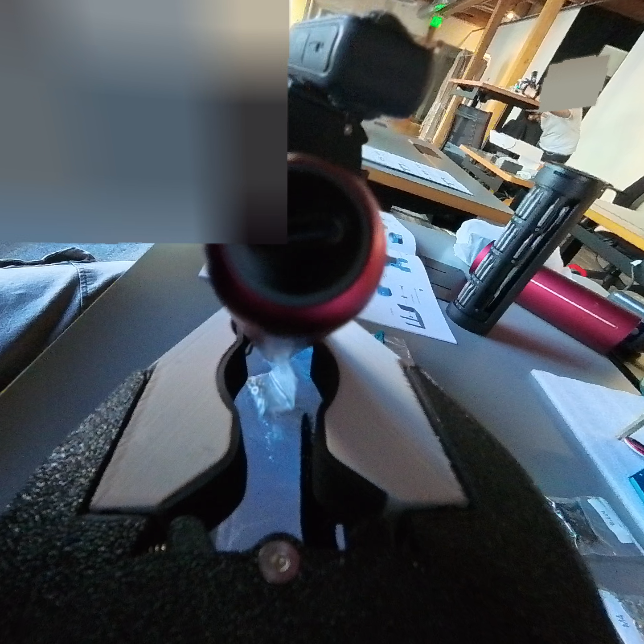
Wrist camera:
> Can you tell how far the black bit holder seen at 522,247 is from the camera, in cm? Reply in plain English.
Along the camera's viewing axis, the black bit holder seen at 522,247 is 39.4 cm out.
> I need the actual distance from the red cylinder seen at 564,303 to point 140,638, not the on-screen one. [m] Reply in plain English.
Measured point to point, the red cylinder seen at 564,303 and point 140,638 are 0.583 m apart.
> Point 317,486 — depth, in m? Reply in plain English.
Point 317,486 appears at a camera distance of 0.079 m.
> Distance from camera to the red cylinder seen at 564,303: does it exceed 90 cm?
No
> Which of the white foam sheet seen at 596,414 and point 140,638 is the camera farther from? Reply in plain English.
Of the white foam sheet seen at 596,414 and point 140,638, the camera is farther from the white foam sheet seen at 596,414.
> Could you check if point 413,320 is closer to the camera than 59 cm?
Yes
